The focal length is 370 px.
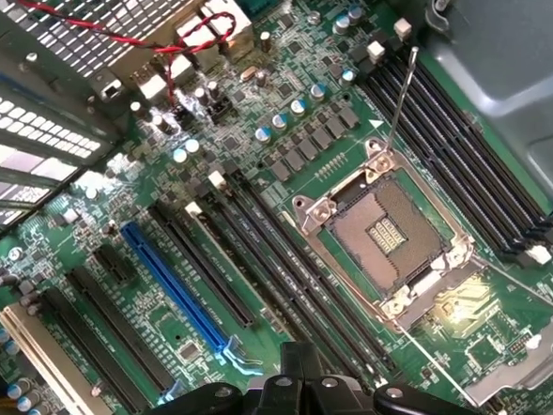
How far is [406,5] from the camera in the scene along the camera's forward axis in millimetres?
221

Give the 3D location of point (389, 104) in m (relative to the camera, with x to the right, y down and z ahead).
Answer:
(0.067, -0.061, 0.223)

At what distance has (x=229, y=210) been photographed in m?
0.22

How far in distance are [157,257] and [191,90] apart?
4.04 inches

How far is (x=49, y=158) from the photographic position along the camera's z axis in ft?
0.61

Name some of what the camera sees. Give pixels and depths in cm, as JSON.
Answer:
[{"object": "slot rows", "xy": [289, 268], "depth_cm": 21.8}, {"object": "open CPU socket", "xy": [383, 225], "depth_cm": 22.5}]

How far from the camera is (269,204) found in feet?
0.73

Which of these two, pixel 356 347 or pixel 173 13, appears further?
pixel 356 347

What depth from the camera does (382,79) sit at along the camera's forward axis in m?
0.22

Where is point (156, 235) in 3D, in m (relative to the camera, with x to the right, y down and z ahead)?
(-0.073, 0.017, 0.222)

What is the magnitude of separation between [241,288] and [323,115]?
0.12 m

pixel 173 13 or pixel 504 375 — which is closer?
pixel 504 375

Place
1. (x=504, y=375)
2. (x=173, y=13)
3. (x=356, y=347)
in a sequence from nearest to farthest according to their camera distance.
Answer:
(x=504, y=375)
(x=173, y=13)
(x=356, y=347)

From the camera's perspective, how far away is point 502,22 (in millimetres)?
179

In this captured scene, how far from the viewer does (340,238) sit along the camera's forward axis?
22.1 centimetres

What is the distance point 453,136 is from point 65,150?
0.22 meters

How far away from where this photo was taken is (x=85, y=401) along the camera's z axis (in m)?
0.20

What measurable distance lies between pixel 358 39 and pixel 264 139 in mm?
87
